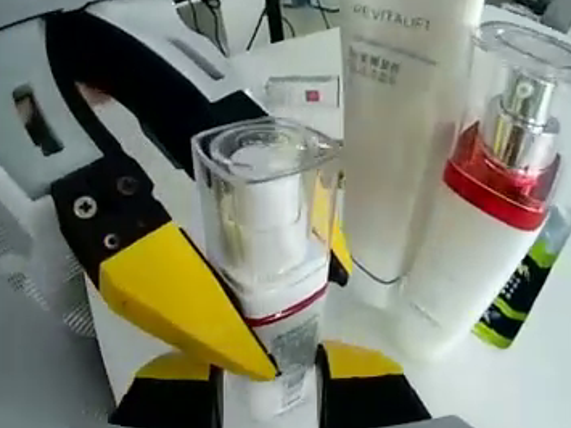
How far off is the white tube @ [404, 98] from the surface at [39, 224]? Tell me briefly.
Answer: My estimate is 11.4 centimetres.
How far off is the surface at [523, 230] from the red-collared pump bottle @ [481, 211]? Tell me briefly.
Answer: My estimate is 1.5 centimetres.
How far off is the surface at [135, 349] from the surface at [515, 303]? Tell me briefly.
Answer: My estimate is 24.6 centimetres.
